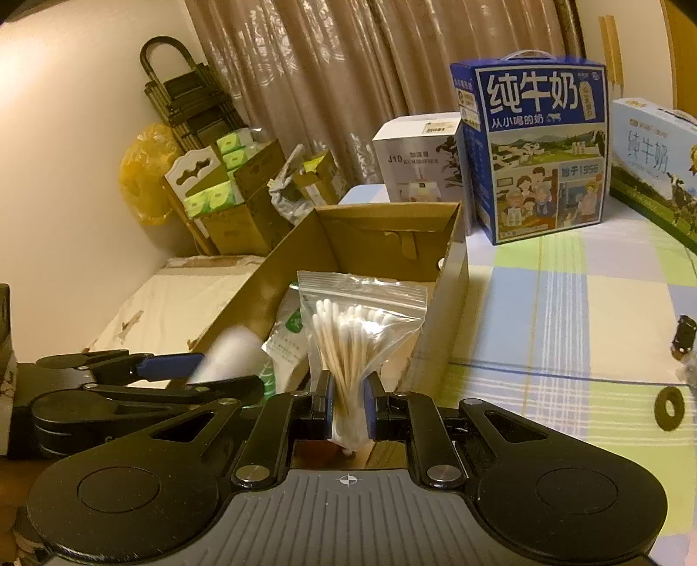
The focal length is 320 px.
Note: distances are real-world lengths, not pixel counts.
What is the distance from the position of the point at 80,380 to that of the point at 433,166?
18.93 inches

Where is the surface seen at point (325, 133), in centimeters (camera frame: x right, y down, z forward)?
(-12.1, -88.1, 155.0)

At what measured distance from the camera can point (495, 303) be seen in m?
0.39

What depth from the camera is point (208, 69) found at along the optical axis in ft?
4.78

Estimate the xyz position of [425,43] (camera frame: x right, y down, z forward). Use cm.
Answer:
(32.7, -109.3, 103.7)

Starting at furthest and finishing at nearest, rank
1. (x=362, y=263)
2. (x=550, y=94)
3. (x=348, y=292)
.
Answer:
(x=362, y=263) > (x=550, y=94) > (x=348, y=292)

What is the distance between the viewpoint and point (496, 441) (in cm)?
6.4

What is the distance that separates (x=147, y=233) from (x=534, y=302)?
167.2cm

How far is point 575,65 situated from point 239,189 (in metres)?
1.05

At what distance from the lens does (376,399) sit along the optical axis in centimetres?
9.9

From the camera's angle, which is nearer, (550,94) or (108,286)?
(550,94)

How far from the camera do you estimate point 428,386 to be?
0.900 feet

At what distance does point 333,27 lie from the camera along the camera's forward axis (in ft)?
3.59

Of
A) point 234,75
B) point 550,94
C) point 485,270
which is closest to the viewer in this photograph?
point 550,94

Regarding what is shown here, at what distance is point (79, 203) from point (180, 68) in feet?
3.20

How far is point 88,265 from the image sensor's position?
117.1cm

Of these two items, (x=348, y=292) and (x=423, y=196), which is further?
(x=423, y=196)

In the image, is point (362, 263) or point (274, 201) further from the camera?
point (274, 201)

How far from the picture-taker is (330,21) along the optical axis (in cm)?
107.1

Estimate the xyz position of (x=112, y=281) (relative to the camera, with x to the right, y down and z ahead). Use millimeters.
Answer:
(-1154, -98, 1292)

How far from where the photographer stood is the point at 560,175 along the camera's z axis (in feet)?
1.24

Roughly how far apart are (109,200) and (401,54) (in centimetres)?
147.8

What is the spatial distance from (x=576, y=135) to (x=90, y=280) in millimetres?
1774
